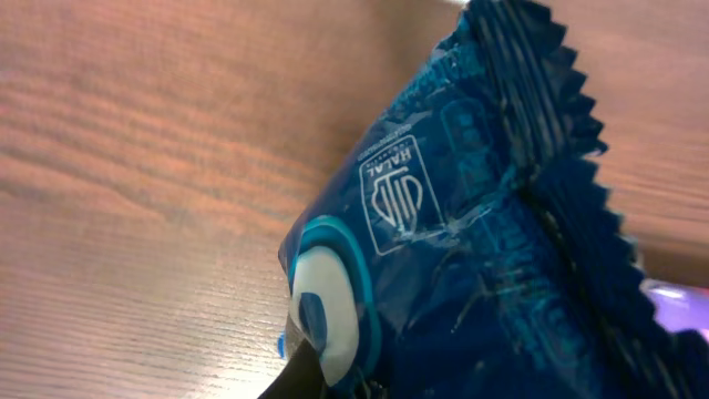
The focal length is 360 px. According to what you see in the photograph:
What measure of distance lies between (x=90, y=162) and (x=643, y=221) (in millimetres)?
364

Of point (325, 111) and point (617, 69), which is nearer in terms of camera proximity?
point (325, 111)

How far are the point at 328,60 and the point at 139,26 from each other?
11.5cm

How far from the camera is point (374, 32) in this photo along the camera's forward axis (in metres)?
0.236

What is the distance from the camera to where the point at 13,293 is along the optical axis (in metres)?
0.195

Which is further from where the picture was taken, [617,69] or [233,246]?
[617,69]

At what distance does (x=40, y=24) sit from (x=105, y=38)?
0.115 feet

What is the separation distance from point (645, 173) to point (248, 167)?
10.94 inches

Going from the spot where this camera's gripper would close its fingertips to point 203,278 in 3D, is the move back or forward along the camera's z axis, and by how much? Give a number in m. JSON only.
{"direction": "forward", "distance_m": 0.114}

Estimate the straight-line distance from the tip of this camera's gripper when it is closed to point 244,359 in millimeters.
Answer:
145

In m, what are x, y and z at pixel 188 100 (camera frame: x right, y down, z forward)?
(-0.102, -0.060, 0.215)

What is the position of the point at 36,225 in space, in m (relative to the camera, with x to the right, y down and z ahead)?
(-0.180, 0.015, 0.199)

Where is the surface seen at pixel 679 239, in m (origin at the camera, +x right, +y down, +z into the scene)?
(0.234, 0.030, 0.259)

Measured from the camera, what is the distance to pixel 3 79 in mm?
202

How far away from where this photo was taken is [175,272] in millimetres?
208

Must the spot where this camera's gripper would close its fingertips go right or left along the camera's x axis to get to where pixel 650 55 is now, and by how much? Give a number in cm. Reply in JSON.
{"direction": "right", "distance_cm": 22.0}

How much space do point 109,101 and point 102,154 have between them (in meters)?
0.032

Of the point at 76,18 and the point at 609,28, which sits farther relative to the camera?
the point at 609,28

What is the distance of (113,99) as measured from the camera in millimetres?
209

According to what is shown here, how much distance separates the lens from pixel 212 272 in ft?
0.691

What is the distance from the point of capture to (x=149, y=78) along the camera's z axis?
0.213 metres

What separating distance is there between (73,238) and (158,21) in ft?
0.449

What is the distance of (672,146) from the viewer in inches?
10.38

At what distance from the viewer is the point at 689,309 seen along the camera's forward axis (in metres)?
0.197

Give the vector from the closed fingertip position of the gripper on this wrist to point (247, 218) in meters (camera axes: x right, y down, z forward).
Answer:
(-0.065, -0.022, 0.120)
